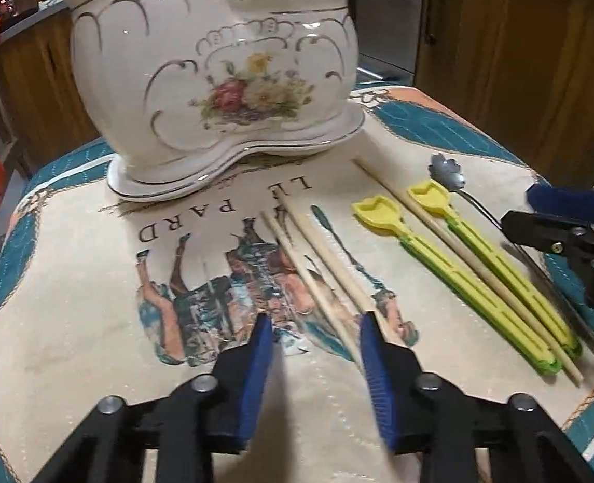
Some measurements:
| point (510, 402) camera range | 6 cm |
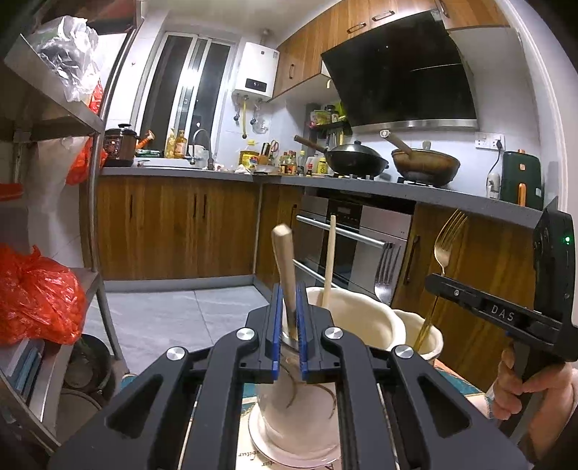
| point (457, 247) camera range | 46 cm |
